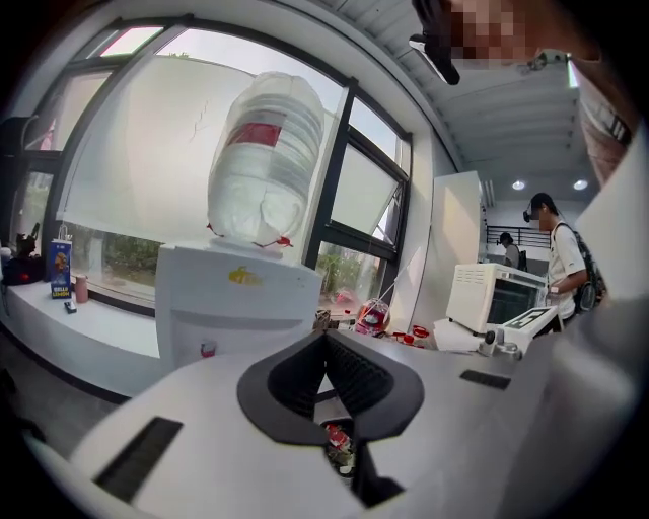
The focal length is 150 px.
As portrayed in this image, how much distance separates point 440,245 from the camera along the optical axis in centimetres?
109.1

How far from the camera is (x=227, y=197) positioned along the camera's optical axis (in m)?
0.254

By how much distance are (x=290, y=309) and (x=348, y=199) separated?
3.429ft

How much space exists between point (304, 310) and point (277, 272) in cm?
9.9

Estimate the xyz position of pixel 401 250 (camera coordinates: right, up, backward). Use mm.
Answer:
(745, 67, -1391)

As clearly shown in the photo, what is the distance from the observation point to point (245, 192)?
0.256m

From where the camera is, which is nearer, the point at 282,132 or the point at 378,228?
the point at 282,132

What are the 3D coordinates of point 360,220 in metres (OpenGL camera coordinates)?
(0.303, 0.312, -1.235)

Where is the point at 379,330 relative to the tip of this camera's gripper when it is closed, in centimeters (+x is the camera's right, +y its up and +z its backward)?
(39.6, -47.9, -90.5)

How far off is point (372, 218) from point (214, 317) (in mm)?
1348

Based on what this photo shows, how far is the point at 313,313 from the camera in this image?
0.308m

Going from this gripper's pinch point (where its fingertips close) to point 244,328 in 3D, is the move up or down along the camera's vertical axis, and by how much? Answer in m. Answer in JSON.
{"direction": "down", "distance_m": 0.080}

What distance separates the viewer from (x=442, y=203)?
3.641 feet

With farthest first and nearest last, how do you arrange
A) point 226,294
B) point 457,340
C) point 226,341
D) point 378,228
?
1. point 378,228
2. point 457,340
3. point 226,341
4. point 226,294

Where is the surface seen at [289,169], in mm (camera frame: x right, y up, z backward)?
(-73, 186, -292)

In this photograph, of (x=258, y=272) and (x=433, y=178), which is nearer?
(x=258, y=272)

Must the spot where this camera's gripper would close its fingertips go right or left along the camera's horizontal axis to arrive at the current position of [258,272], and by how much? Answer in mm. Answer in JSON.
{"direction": "left", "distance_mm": 116}

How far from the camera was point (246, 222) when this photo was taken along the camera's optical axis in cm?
26.7

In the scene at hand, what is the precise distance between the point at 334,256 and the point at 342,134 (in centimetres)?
92.5

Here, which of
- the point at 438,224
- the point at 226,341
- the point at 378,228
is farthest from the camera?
the point at 378,228

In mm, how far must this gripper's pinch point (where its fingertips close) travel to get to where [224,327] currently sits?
232

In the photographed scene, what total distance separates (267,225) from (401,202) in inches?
60.13

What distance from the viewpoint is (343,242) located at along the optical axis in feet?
3.454

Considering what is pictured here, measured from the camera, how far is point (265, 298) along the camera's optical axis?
24.9 centimetres

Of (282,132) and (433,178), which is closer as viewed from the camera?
(282,132)

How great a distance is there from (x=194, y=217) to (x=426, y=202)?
175.7 centimetres

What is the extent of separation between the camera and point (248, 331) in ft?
0.862
